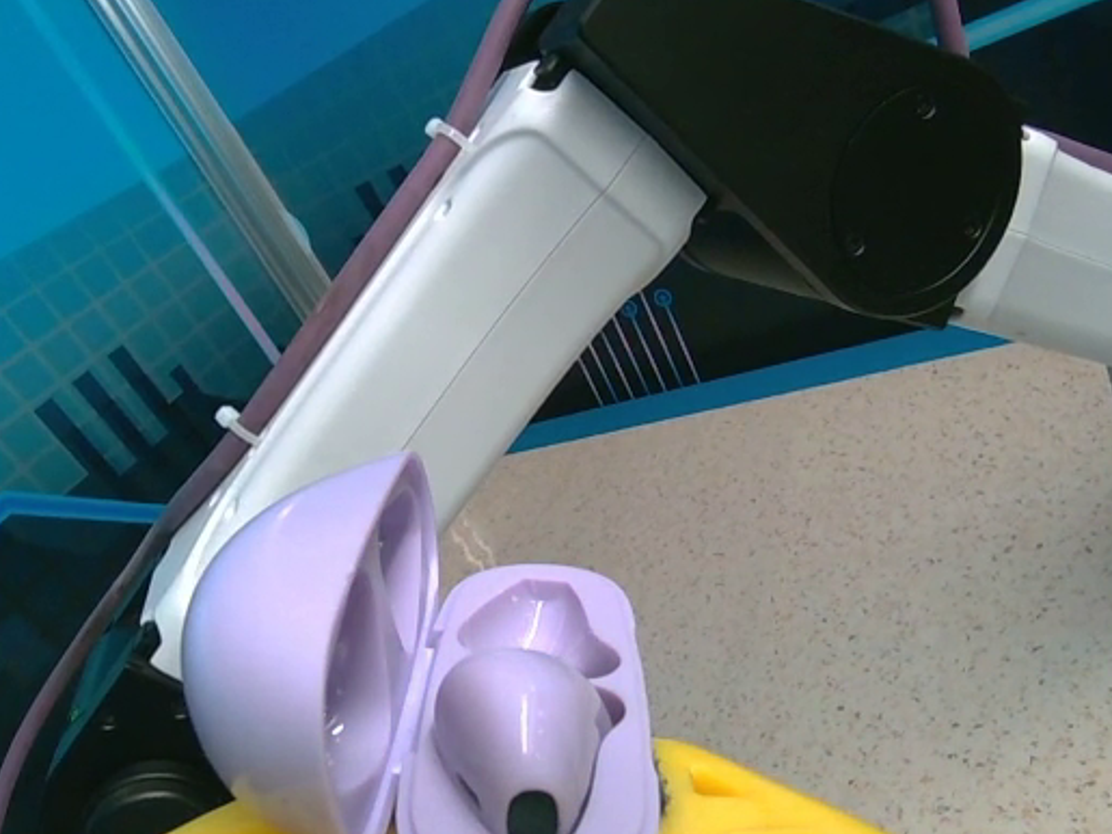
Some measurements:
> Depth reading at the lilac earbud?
Roughly 5.9cm.
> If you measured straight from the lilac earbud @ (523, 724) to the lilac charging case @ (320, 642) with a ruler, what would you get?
Roughly 1.5cm.
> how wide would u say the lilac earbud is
Roughly 1.3cm.
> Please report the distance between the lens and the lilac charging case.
Roughly 5.9cm.
